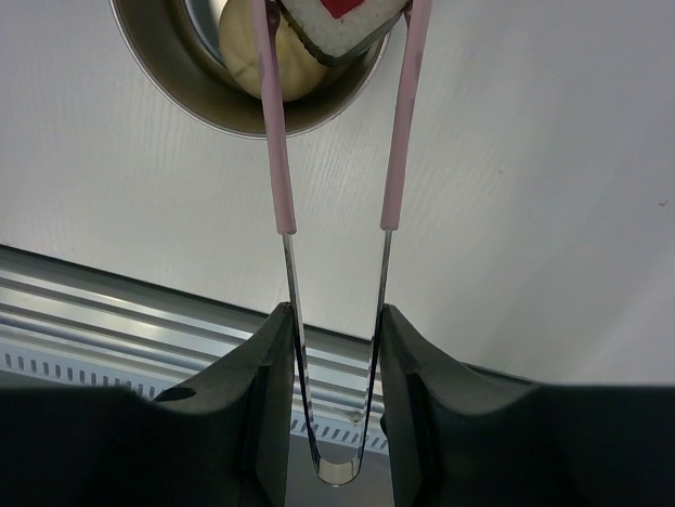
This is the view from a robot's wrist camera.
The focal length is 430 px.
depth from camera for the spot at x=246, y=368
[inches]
Looks like 3.5 in.
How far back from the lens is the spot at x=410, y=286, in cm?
It's 33.2 cm away.
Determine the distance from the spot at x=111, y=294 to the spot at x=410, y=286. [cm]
About 24.2 cm apart.
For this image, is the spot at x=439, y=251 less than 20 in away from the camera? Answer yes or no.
yes
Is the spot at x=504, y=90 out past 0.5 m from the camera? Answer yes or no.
no
